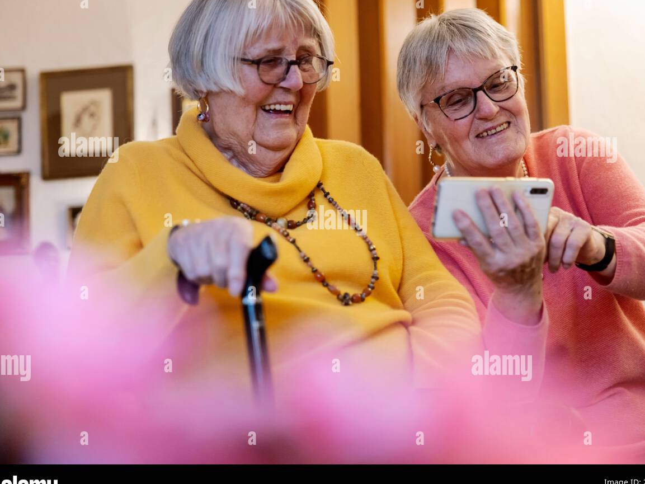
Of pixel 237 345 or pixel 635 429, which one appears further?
pixel 635 429

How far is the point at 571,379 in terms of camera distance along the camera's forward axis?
1.01 m

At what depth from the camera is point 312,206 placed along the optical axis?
941mm

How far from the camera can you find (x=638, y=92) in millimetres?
1295

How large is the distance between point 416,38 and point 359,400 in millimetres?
640

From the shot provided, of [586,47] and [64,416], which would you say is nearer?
[64,416]

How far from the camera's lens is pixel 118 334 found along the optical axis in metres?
0.78

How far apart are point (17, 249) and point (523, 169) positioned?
963 mm

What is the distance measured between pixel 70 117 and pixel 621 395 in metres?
1.16

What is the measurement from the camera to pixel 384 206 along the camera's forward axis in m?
1.01

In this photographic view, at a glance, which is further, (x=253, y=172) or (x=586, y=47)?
(x=586, y=47)

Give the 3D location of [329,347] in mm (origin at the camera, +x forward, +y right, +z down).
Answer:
(850, 10, 140)

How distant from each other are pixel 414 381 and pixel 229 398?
0.25 metres

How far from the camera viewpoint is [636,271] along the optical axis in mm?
921

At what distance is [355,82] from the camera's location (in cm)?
153

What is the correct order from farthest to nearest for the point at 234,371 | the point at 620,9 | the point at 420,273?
the point at 620,9 > the point at 420,273 > the point at 234,371

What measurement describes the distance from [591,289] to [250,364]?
0.60m

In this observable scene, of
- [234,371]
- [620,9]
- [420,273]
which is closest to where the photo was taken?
[234,371]

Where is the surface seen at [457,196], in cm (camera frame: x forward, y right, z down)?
(76, 16, -5)

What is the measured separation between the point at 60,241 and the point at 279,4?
26.8 inches

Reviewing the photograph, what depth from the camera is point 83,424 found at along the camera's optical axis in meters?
0.84

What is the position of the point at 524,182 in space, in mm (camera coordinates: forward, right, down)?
(763, 241, -71)

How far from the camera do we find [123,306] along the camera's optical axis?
768 mm
